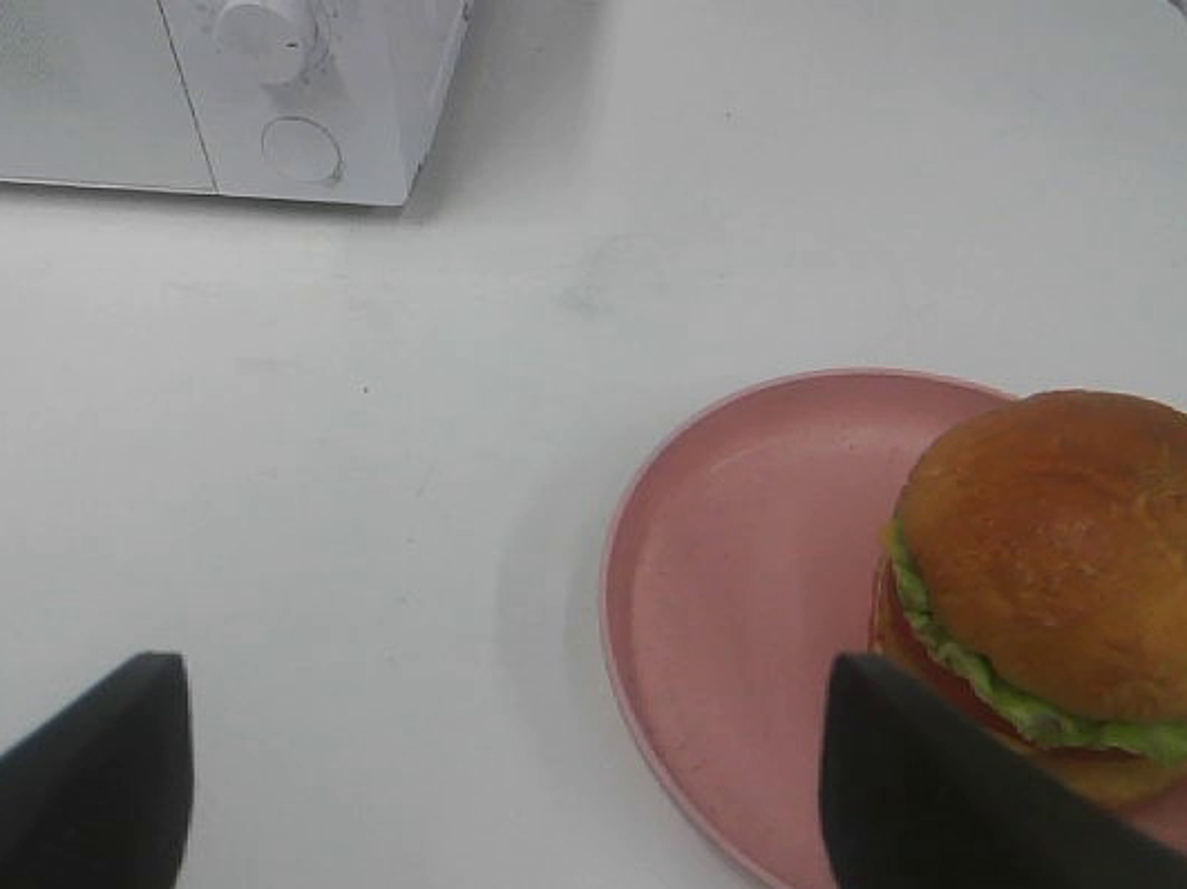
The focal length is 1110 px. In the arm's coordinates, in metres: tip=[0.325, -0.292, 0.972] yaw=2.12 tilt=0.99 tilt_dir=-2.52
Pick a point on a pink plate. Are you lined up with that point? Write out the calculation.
Pink plate: at (758, 595)
Where the gripper would land if it went straight down: below the picture
Error right in the picture ≈ 0.070 m
Error up in the picture ≈ 0.135 m
Picture right, in the arm's axes = (cos(yaw), sin(yaw)) = (cos(2.12), sin(2.12)) = (-0.522, 0.853)
Picture up, in the arm's axes = (-sin(yaw), cos(yaw)) = (-0.853, -0.522)
Move = error right · picture right + error up · picture up = 0.070 · (-0.522, 0.853) + 0.135 · (-0.853, -0.522) = (-0.152, -0.011) m
Goal = tip + move = (0.325, -0.292) + (-0.152, -0.011) = (0.173, -0.303) m
Length of the move = √((-0.152)² + (-0.011)²) = 0.152 m
Lined up (within 0.02 m)? 0.152 ≥ 0.02, so no
